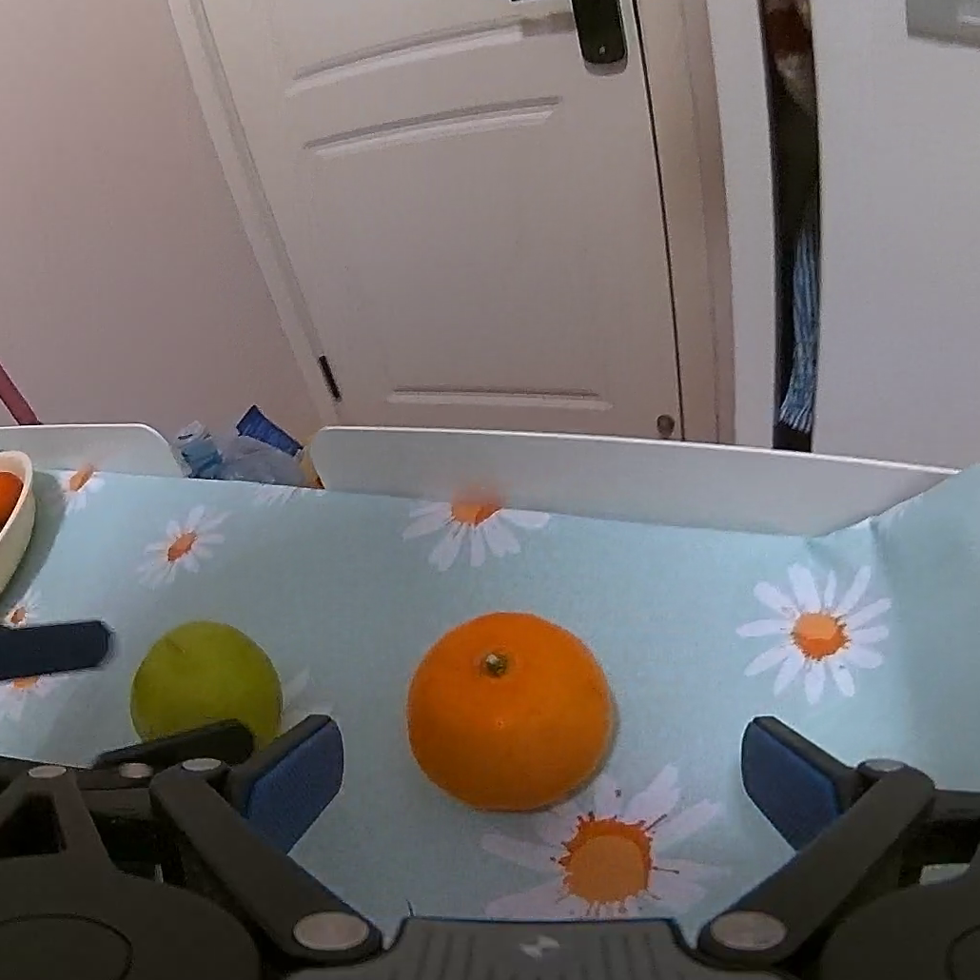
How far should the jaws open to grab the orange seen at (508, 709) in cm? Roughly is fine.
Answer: 6 cm
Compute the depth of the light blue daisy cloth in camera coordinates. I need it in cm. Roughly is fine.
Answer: 21 cm
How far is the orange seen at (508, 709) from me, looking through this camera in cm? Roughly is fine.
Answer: 18 cm
